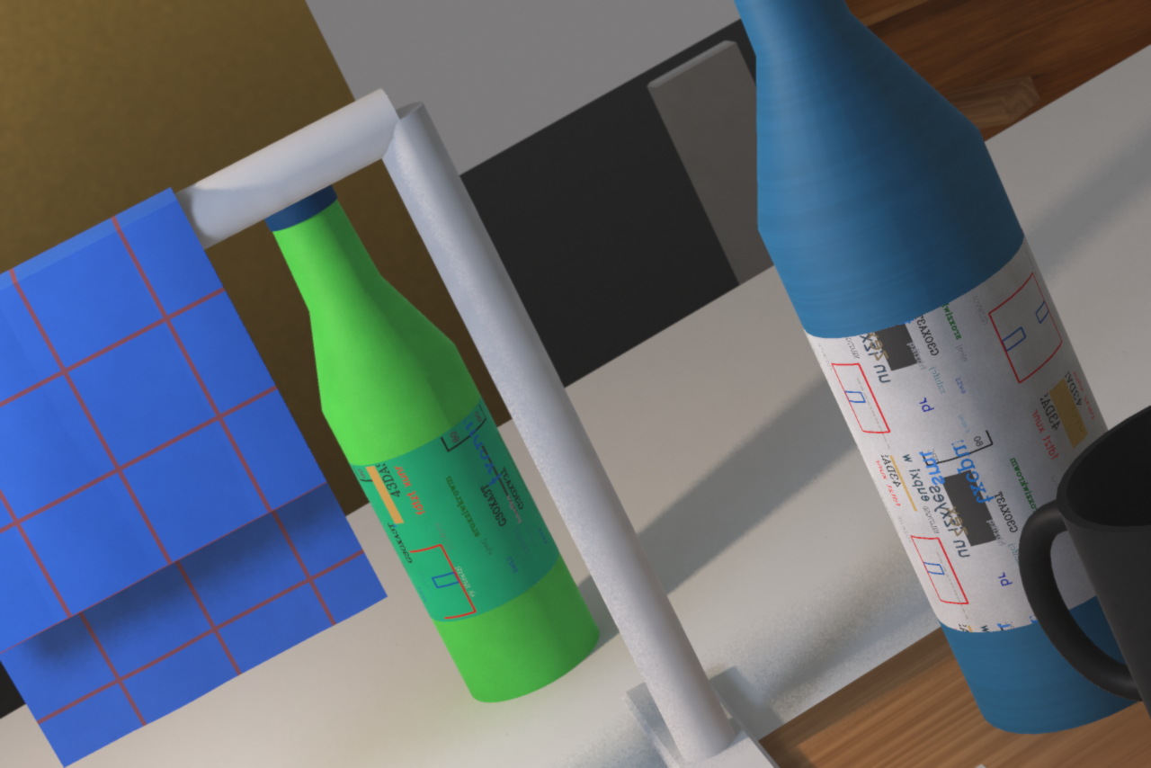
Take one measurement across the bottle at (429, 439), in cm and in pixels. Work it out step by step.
True span ~ 5.9 cm
Endpoints: (357, 476), (487, 410)
Apparent span = sqrt((487 - 357)**2 + (476 - 410)**2) = 146 px
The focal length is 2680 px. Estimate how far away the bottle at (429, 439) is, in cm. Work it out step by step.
Depth = focal length * true span / apparent span = 2680 * 5.9 / 146 = 108.3 cm
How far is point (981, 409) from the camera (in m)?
0.829
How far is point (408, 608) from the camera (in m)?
1.247
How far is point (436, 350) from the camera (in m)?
1.066
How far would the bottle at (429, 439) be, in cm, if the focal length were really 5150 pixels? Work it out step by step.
Depth = focal length * true span / apparent span = 5150 * 5.9 / 146 = 208.1 cm
